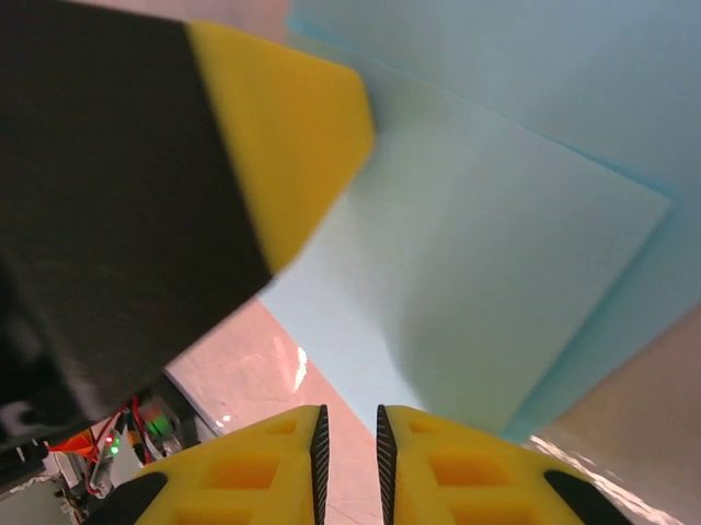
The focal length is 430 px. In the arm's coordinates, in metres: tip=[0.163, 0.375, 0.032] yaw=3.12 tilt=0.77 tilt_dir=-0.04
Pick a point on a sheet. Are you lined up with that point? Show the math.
Sheet: pixel (493, 253)
Going straight down, the gripper lands at: (416, 374)
Error right in the picture ~ 0.015 m
Error up in the picture ~ 0.038 m
Picture right, in the arm's axes = (cos(yaw), sin(yaw)) = (cos(3.12), sin(3.12)) = (-1.000, 0.022)
Picture up, in the arm's axes = (-sin(yaw), cos(yaw)) = (-0.022, -1.000)
Move = error right * picture right + error up * picture up = 0.015 * (-1.000, 0.022) + 0.038 * (-0.022, -1.000) = (-0.016, -0.038) m
Target = tip + move = (0.163, 0.375) + (-0.016, -0.038) = (0.147, 0.337) m
Distance to move = sqrt((-0.016)**2 + (-0.038)**2) = 0.041 m
Lined up (within 0.02 m)? 0.041 >= 0.02, so no
